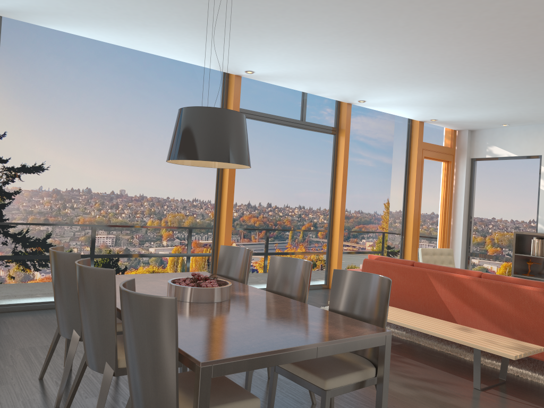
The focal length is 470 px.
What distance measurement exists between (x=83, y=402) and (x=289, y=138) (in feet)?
17.0

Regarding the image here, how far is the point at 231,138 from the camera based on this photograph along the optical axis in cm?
297

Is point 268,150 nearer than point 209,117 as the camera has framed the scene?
No

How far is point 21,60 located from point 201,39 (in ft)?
6.55

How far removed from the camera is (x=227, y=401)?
208 centimetres

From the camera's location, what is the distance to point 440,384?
379cm

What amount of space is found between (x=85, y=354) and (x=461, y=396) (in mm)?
2730

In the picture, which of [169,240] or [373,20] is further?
[169,240]

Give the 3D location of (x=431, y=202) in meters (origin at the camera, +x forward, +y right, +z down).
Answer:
(9.54, 3.22, 0.05)

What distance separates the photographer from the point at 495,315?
13.9 feet

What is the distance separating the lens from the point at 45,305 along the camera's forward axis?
17.7 feet

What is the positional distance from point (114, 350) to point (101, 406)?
0.94 feet

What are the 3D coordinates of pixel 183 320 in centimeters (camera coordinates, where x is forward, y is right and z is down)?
(253, -48, 65)

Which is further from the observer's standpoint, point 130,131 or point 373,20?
point 130,131

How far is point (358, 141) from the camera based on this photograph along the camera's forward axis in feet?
27.5

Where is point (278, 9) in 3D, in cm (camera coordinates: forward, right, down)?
(431, 6, -174)

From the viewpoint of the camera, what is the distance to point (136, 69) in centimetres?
597

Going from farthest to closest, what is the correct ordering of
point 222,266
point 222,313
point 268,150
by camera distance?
point 268,150 → point 222,266 → point 222,313

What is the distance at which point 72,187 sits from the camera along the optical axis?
5.56 meters

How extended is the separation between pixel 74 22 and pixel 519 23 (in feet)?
14.4

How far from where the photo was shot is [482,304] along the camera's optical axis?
434 cm

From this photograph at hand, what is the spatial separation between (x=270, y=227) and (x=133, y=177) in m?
2.29

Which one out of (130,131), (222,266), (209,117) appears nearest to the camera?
(209,117)
